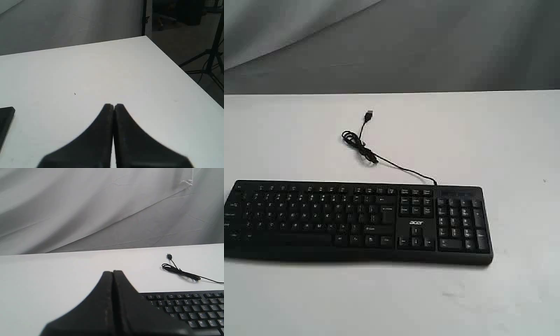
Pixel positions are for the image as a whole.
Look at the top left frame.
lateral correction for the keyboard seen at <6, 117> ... left
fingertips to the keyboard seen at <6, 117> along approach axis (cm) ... 19.6
